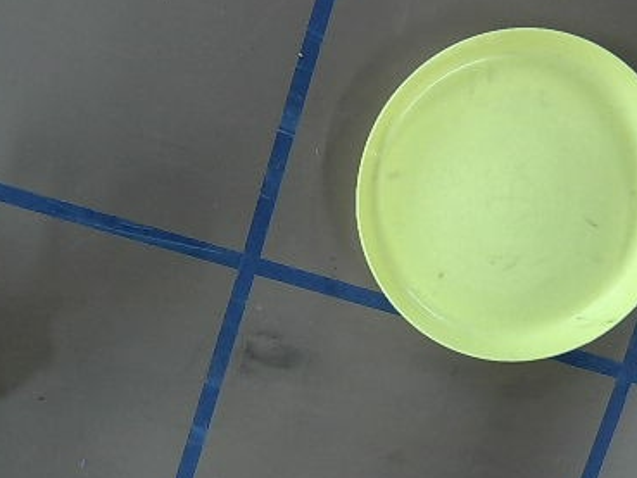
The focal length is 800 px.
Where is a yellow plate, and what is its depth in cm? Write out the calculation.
Position in the image: (518, 194)
Edges: (519, 30), (519, 359)
Apparent span = 359 - 30 = 329 px
Actual span ≈ 18.4 cm
Depth = focal length × actual span / apparent span = 800 × 18.4 / 329 = 44.7 cm
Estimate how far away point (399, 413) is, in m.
0.476
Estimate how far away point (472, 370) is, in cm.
47.4
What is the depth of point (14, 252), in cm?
44.7
